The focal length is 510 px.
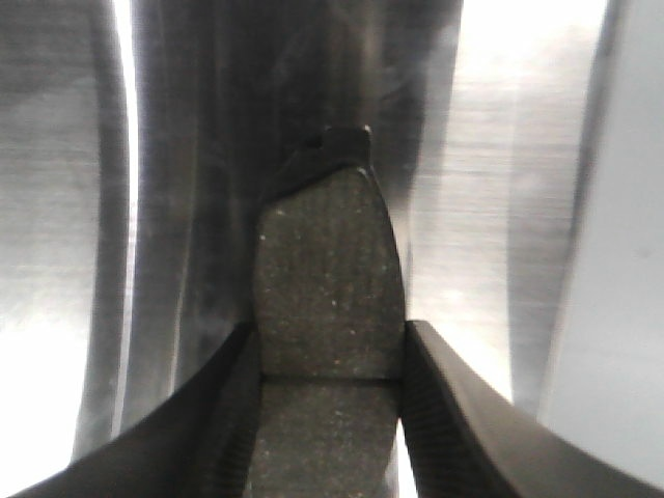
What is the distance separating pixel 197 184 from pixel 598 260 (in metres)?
0.116

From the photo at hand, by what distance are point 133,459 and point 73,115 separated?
10.0 cm

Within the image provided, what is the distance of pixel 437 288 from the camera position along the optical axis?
0.148 meters

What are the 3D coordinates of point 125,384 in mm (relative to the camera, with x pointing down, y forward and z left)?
(46, 158, 63)

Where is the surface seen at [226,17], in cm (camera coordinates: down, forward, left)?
(-5.4, 12.7, 2.6)

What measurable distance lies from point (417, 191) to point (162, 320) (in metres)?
0.083

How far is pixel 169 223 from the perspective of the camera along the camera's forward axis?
0.143 m

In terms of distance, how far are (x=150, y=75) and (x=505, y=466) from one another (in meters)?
0.118

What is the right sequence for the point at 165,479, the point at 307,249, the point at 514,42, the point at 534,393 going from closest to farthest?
1. the point at 165,479
2. the point at 307,249
3. the point at 514,42
4. the point at 534,393

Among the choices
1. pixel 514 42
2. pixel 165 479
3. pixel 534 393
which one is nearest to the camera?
pixel 165 479

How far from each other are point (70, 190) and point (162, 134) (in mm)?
30

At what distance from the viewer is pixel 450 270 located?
14.6 cm

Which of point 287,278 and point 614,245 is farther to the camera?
point 614,245

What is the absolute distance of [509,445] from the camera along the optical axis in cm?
6.8

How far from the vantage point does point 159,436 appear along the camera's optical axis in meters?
0.073

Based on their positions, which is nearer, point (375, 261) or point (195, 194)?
point (375, 261)

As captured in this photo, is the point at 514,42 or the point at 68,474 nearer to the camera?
the point at 68,474

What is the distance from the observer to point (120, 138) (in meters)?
0.136

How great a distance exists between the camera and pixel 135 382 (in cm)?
15.8

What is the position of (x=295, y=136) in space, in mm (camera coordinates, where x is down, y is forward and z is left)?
(-26, 137, 10)

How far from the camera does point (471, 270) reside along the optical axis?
5.75 inches

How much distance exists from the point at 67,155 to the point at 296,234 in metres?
0.071

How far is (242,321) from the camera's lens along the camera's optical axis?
0.151 m
